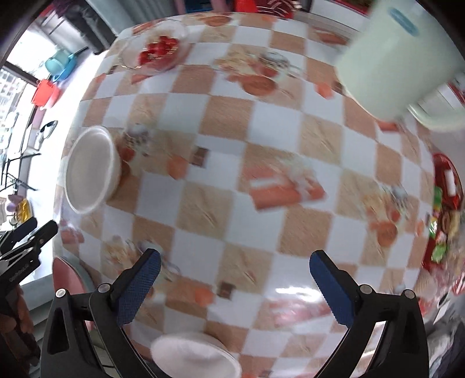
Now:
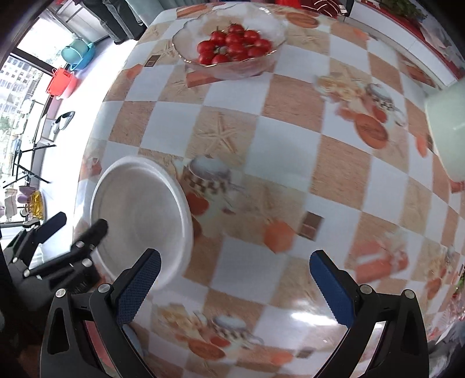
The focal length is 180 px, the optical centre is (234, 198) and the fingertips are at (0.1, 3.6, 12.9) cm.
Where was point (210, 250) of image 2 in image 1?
[135, 184]
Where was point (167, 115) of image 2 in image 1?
[117, 104]
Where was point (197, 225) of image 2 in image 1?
[127, 167]
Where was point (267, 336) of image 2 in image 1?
[183, 264]
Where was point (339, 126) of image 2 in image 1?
[226, 87]
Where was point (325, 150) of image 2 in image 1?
[212, 104]
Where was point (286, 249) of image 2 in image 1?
[183, 176]
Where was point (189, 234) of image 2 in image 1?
[117, 168]
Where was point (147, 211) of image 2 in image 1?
[98, 162]
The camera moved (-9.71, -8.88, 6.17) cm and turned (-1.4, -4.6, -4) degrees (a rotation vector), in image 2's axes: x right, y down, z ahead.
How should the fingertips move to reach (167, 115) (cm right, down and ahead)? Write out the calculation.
Same point in image 1: (117, 104)
Lens distortion: too large to triangulate
Depth by eye ≈ 18.9 cm
Right of the camera ≈ -8.1 cm
Down from the camera ≈ -10.0 cm
From the fingertips = (right, down, depth) − fingertips = (-8.1, -10.0, 18.9) − (0.1, 3.6, 12.9) = (-8.2, -13.6, 6.0) cm
Between the fingers? no
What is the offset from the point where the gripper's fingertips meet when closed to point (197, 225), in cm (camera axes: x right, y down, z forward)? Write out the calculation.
Same point in image 1: (127, 167)
Lens distortion: too large to triangulate
Depth by eye ≈ 18.1 cm
Right of the camera = (x − centre x) × depth / focal length = (197 − 234) × 18.1 / 180 = -3.7 cm
Down from the camera = (y − centre y) × depth / focal length = (225 − 198) × 18.1 / 180 = 2.7 cm
From the fingertips = (right, down, depth) − fingertips = (-3.7, 2.7, 18.1) − (0.1, 3.6, 12.9) = (-3.8, -0.9, 5.2) cm
Between the fingers? no
